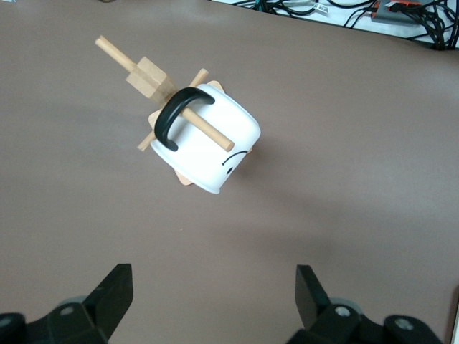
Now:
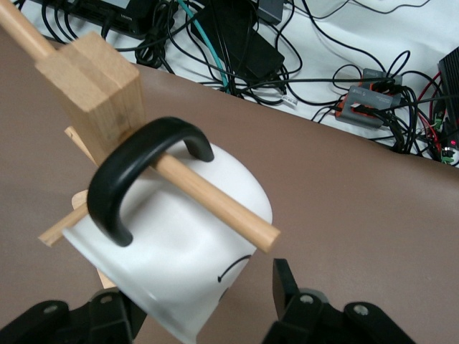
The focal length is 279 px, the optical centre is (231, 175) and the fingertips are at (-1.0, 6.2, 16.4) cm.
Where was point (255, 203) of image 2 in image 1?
[242, 125]
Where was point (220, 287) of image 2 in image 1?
[225, 167]
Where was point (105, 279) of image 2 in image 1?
[177, 171]
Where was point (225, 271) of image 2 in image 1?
[226, 160]
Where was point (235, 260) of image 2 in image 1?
[232, 154]
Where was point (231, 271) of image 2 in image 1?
[231, 160]
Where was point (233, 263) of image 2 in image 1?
[231, 155]
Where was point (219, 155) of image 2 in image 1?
[219, 100]
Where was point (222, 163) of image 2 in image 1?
[220, 103]
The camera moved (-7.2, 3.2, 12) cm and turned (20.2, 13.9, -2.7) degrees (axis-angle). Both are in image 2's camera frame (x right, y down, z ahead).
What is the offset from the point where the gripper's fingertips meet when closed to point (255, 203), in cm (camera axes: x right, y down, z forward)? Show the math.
Match in image 1: (242, 125)
Lens distortion: small
Corrected for the turn = (242, 125) rotated by (-20.2, -13.9, 2.7) degrees = (173, 224)
Shift in x = 173 − 255 = -82 px
Pixels from centre = 173 − 231 = -58 px
Depth = (focal length × move right − pixels from centre × move ahead) ÷ shift = (279 × (-7.2) − (-58) × 12) ÷ (-82) = (-2008.8 − (-696)) ÷ (-82) = -1312.8 ÷ (-82) = 16.0 cm
Right of the camera = (x − centre x) × depth ÷ focal length = (255 − 231) × 16.0 ÷ 279 = 1.4 cm
Down from the camera = (y − centre y) × depth ÷ focal length = (203 − 175) × 16.0 ÷ 279 = 1.6 cm
Offset = (right, down, depth) − fingertips = (1.4, 1.6, 16.0) − (-1.0, 6.2, 16.4) = (2.4, -4.6, -0.4) cm
Between the fingers? no
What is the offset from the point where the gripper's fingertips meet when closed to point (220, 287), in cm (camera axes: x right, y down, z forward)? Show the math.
Match in image 1: (225, 167)
Lens distortion: small
Corrected for the turn = (225, 167) rotated by (-20.2, -13.9, 2.7) degrees = (150, 269)
Shift in x = 150 − 220 = -70 px
Pixels from centre = 150 − 231 = -81 px
Depth = (focal length × move right − pixels from centre × move ahead) ÷ shift = (279 × (-7.2) − (-81) × 12) ÷ (-70) = (-2008.8 − (-972)) ÷ (-70) = -1036.8 ÷ (-70) = 14.8 cm
Right of the camera = (x − centre x) × depth ÷ focal length = (220 − 231) × 14.8 ÷ 279 = -0.6 cm
Down from the camera = (y − centre y) × depth ÷ focal length = (287 − 175) × 14.8 ÷ 279 = 5.9 cm
Offset = (right, down, depth) − fingertips = (-0.6, 5.9, 14.8) − (-1.0, 6.2, 16.4) = (0.4, -0.3, -1.6) cm
Between the fingers? yes
